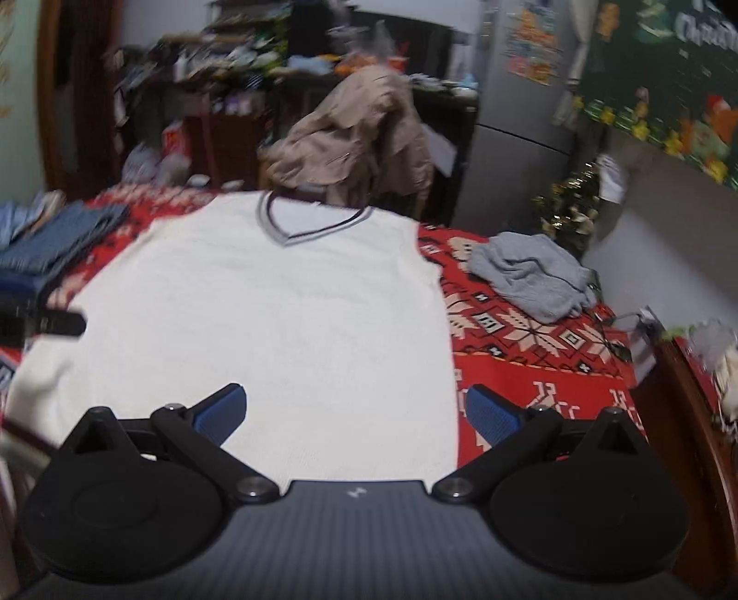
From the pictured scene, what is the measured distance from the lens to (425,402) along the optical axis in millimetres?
292

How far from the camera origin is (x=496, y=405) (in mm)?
100

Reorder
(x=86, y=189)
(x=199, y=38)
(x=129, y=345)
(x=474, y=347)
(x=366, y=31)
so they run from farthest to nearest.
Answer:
(x=86, y=189), (x=199, y=38), (x=366, y=31), (x=474, y=347), (x=129, y=345)

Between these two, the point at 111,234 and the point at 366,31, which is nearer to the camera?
the point at 111,234

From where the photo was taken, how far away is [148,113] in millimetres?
1912

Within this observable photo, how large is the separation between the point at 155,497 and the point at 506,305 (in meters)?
0.464

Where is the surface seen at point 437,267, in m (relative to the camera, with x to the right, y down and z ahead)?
(0.109, -0.051, 0.457)

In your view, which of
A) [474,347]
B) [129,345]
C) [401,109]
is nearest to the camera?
[129,345]

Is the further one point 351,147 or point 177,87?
point 177,87

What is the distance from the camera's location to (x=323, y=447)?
0.247 m

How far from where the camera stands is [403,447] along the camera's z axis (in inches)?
10.01

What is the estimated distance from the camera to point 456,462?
24.7 cm

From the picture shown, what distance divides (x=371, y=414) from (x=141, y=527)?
0.250 metres

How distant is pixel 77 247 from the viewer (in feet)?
1.225

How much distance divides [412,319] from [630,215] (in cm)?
120.9

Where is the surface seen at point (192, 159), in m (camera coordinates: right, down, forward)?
(-1.041, -0.924, 1.851)

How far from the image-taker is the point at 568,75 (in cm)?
109.8

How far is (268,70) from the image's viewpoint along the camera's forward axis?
4.852ft

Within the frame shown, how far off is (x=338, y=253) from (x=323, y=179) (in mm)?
713

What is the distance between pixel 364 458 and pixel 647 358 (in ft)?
3.260

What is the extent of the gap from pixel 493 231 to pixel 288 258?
4.999 feet

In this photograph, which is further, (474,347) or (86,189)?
(86,189)

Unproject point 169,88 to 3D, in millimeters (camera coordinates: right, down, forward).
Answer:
(-1299, -1495, 1750)
